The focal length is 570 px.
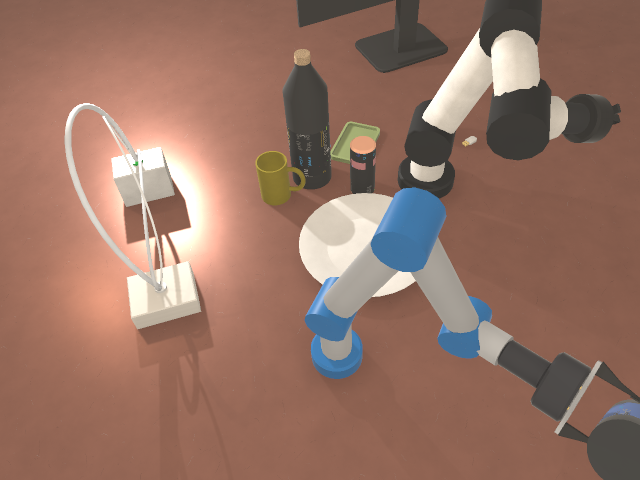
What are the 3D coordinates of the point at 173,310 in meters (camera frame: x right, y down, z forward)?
(-0.267, 0.129, 1.040)

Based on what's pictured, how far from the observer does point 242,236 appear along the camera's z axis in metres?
1.18

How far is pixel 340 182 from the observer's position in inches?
49.99

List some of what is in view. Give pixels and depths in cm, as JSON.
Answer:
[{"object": "monitor", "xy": [383, 43], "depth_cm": 159.7}, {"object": "bottle", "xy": [308, 122], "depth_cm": 111.7}]

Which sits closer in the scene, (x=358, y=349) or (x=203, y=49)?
(x=358, y=349)

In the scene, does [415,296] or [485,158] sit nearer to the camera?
[415,296]

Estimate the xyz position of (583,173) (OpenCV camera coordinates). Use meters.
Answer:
(0.578, -0.146, 1.250)

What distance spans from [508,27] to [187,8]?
47.92 inches

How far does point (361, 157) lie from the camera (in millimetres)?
1143

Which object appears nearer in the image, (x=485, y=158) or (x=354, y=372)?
(x=354, y=372)

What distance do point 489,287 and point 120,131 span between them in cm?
78.9

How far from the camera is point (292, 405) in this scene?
0.94m

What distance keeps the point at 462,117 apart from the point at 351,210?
0.29m

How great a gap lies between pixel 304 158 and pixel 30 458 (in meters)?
0.73

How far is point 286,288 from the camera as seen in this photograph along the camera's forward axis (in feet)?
3.59

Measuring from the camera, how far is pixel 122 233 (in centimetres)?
120.5

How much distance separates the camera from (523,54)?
88.3cm

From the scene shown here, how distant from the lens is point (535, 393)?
2.673 ft
